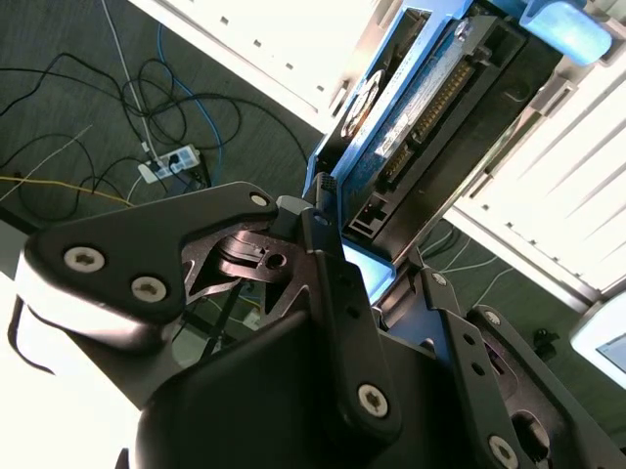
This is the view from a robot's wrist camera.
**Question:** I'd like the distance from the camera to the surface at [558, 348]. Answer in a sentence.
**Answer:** The camera is 160.7 cm from the surface at [558, 348].

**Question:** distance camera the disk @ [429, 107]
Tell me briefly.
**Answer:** Close to 11.7 cm.

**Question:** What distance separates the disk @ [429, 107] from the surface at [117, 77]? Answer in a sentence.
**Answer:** It comes to 140.4 cm.

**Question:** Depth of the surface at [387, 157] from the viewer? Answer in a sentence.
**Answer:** That's 12.6 cm.

